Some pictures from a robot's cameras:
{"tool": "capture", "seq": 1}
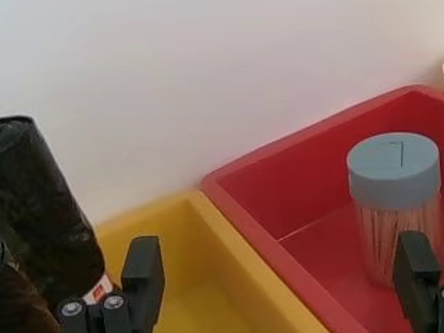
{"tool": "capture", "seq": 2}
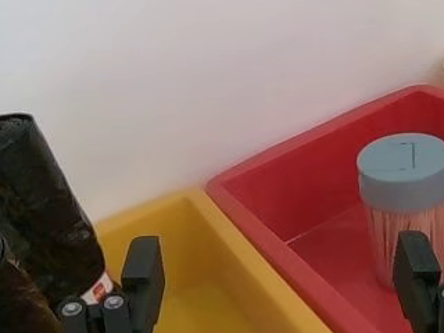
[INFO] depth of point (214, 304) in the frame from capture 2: 35.5 cm
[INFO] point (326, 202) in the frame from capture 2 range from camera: 39.3 cm
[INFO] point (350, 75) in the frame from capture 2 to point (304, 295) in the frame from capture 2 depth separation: 13.9 cm
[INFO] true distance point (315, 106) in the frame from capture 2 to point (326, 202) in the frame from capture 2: 7.0 cm
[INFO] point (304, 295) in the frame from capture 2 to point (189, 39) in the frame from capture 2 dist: 16.9 cm
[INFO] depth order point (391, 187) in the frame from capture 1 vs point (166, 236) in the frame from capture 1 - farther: point (166, 236) in the frame from capture 1
